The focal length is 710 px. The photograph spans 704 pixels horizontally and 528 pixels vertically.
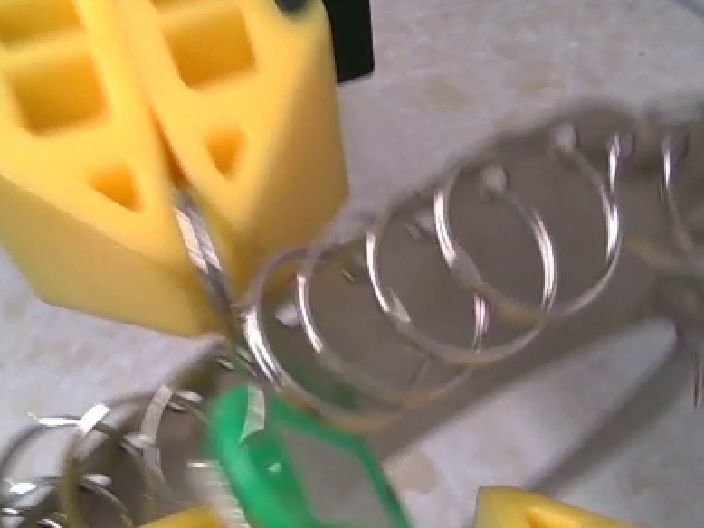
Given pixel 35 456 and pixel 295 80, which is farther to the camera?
pixel 35 456

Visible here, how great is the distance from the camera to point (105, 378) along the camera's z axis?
1.291ft

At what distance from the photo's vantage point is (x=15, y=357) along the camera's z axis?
41.0cm

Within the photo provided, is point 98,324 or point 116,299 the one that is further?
point 98,324

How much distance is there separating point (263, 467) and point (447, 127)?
49.0 cm

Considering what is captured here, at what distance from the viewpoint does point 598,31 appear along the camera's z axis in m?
0.63

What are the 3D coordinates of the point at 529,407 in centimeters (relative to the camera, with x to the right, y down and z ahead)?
(9.1, 7.4, 36.2)

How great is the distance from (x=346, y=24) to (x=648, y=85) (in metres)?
0.49

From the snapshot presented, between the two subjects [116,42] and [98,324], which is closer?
[116,42]

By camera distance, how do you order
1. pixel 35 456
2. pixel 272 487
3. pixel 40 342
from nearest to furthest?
pixel 272 487 < pixel 35 456 < pixel 40 342

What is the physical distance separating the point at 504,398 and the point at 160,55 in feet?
1.03

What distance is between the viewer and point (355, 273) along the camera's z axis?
83 mm

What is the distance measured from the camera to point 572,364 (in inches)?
14.92

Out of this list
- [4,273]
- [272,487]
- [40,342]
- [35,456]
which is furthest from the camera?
[4,273]

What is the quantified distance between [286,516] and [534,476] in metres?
0.29

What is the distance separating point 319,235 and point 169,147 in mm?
25

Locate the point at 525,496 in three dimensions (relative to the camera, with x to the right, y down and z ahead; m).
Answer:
(0.021, 0.028, 0.085)

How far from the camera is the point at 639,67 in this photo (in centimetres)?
58.5

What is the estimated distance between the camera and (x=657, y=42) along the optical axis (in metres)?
0.61

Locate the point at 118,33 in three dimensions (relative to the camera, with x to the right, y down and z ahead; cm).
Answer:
(-2.9, -2.8, 8.8)

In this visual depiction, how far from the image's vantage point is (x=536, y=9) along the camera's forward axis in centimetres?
67.2

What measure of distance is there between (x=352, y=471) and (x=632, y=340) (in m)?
0.34

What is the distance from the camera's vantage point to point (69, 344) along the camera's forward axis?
0.41m
